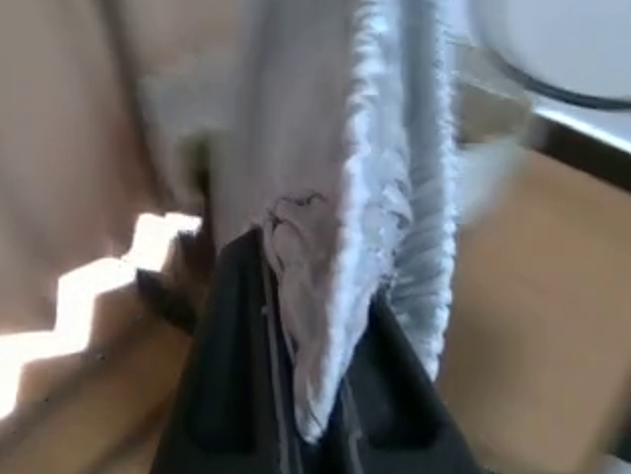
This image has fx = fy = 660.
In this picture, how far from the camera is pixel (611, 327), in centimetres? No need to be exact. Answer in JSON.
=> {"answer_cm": 122}
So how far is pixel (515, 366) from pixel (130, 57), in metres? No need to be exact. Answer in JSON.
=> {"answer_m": 0.81}
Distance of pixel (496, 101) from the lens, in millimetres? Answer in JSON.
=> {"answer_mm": 1005}
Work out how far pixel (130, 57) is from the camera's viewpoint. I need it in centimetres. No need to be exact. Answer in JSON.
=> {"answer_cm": 101}
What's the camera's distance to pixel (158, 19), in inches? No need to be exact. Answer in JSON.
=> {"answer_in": 40}
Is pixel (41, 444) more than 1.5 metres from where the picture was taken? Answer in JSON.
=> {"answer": false}
